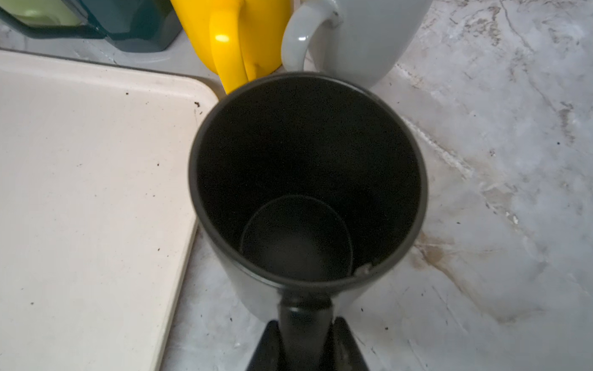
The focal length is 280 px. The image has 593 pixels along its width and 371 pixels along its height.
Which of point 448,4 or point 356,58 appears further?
point 448,4

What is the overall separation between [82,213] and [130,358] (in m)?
0.092

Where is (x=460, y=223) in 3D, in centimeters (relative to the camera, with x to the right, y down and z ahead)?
(11.2, 2.4, 19.0)

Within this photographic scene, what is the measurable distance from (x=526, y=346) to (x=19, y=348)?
29.6 centimetres

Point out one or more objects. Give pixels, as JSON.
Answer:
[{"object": "black mug", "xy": [302, 183]}]

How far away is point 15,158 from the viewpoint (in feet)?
0.682

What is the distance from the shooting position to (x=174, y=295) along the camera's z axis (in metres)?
0.173

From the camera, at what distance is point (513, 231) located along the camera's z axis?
0.188 m

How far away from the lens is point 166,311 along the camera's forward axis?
0.170 m

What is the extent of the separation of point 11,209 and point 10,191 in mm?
13

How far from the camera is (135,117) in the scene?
215 mm

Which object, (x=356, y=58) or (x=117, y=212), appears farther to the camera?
(x=117, y=212)

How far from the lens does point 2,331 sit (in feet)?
0.578

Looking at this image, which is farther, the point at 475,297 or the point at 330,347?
the point at 475,297

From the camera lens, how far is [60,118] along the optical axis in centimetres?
21.6

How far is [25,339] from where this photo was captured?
0.175 metres

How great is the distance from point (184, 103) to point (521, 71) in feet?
0.898

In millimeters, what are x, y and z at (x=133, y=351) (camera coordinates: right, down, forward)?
(-93, 89, 171)
